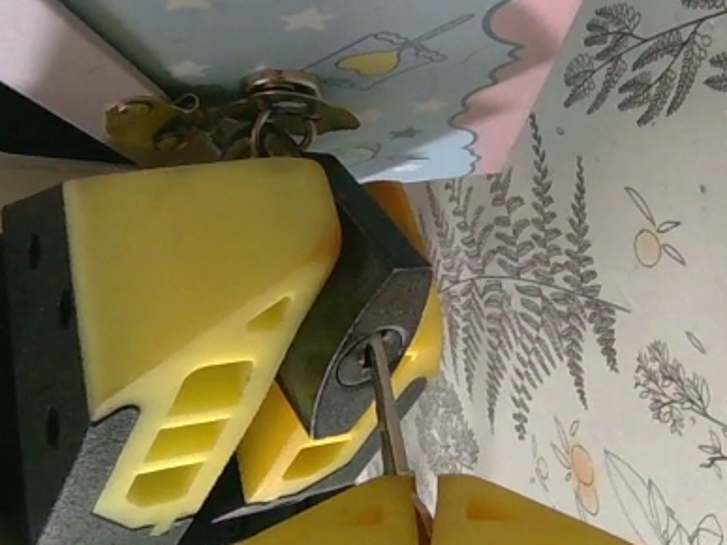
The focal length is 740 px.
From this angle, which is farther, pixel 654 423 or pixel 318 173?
pixel 654 423

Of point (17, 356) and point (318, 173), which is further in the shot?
point (17, 356)

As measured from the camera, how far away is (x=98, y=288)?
10.0 cm

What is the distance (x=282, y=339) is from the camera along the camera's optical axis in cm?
10.1

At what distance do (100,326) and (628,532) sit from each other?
12.9 cm

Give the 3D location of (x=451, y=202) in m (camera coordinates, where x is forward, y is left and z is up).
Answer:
(0.250, -0.031, 0.024)

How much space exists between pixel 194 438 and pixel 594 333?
10.1cm

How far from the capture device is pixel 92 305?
0.100 metres

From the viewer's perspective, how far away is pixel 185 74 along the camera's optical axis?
0.325ft

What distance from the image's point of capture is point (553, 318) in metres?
0.190

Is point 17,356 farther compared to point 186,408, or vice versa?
point 17,356

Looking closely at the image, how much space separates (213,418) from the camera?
0.343ft

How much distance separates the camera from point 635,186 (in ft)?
0.479

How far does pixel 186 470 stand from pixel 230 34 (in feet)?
0.213

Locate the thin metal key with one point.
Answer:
[391, 421]

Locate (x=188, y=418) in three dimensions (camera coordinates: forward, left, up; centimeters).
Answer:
(10.2, 2.3, -2.0)

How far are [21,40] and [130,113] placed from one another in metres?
0.023

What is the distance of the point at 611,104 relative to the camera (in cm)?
15.0

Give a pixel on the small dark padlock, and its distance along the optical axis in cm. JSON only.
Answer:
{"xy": [367, 277], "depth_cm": 9.7}
